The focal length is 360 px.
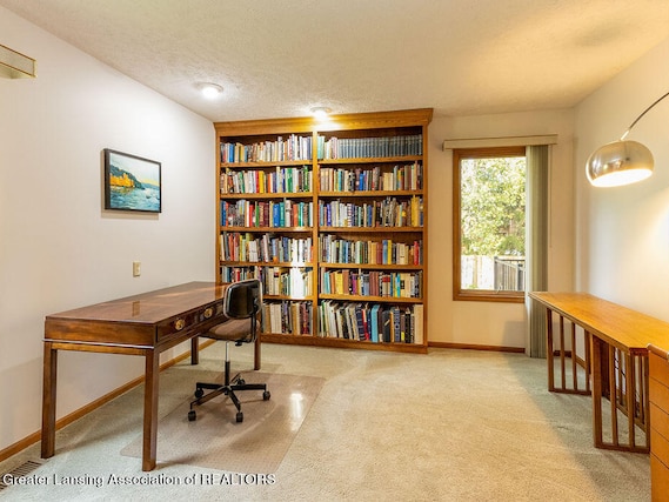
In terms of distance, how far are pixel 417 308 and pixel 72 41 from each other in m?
3.40

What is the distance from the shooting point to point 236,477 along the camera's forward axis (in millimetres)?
1787

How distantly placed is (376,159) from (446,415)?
245cm

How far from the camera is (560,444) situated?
204cm

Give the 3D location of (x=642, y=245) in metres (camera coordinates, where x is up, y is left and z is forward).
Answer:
(0.04, -2.09, 2.39)

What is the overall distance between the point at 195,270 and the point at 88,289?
126cm

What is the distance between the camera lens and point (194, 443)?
2082mm

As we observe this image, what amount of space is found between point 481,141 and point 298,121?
1900 millimetres

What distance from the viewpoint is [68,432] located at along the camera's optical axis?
221cm

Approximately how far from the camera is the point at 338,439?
211 cm

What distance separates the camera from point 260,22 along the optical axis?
80.0 inches

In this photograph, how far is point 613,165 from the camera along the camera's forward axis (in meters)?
1.91

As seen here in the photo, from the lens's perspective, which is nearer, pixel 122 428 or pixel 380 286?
pixel 122 428

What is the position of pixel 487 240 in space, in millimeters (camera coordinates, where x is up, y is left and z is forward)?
(112, -1622, 3756)

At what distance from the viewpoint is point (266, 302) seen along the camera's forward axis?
13.4 ft

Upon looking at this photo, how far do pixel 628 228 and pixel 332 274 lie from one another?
2530 mm

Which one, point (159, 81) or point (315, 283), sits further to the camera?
point (315, 283)

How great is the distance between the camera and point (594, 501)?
1602mm

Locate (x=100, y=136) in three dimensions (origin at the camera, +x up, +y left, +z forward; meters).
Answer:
(0.80, 1.64, 2.52)

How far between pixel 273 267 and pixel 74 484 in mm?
2506

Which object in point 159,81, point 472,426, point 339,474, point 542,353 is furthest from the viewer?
point 542,353

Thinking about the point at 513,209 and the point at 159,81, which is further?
the point at 513,209

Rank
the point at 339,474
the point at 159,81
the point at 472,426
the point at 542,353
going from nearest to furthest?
the point at 339,474, the point at 472,426, the point at 159,81, the point at 542,353
